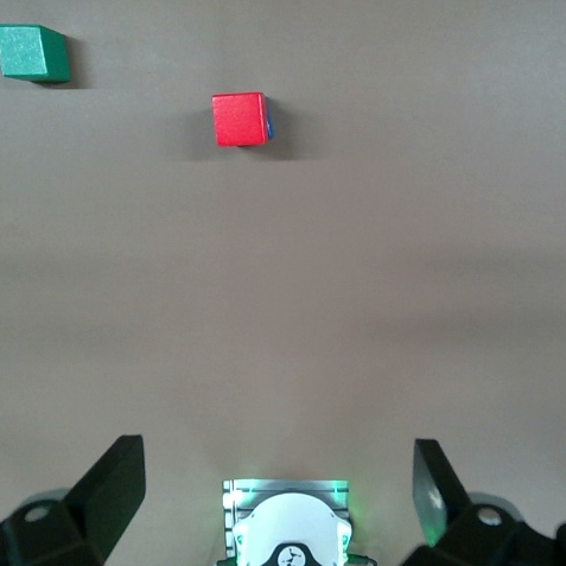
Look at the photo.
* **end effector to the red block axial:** 320 millimeters.
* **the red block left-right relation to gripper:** Left.
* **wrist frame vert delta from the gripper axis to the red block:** 193 millimeters up.
